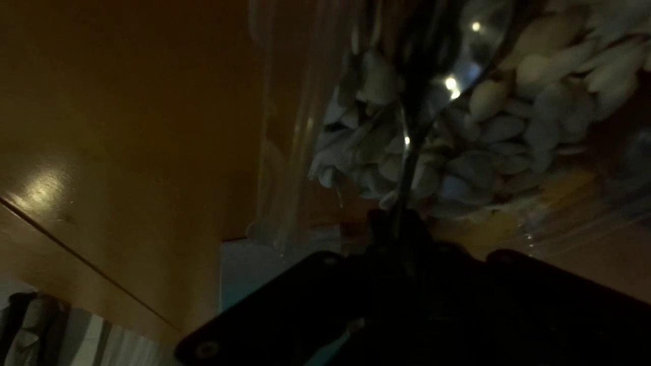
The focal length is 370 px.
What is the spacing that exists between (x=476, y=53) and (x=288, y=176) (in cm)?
14.7

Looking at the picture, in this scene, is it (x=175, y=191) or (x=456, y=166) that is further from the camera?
(x=175, y=191)

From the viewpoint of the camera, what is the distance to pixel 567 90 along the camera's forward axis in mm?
119

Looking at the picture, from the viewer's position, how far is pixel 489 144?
143 mm

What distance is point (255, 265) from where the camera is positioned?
0.313 metres

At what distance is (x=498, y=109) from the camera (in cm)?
12.6

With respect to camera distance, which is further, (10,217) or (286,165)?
(10,217)

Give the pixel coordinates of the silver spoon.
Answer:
(407,172)

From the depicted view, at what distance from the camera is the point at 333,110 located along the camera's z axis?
0.455 ft

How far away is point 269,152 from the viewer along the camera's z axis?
0.209 metres

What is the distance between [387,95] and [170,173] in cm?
15.1

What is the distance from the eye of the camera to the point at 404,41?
0.113 meters

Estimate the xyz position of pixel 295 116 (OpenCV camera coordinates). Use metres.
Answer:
(-0.016, -0.033, 0.181)

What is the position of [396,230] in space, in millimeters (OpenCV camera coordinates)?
(27, 18, 147)

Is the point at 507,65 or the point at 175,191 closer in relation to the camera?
the point at 507,65

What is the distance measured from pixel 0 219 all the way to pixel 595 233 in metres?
0.357

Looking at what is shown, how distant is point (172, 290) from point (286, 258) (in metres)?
0.242

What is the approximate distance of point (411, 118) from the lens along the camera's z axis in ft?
0.419
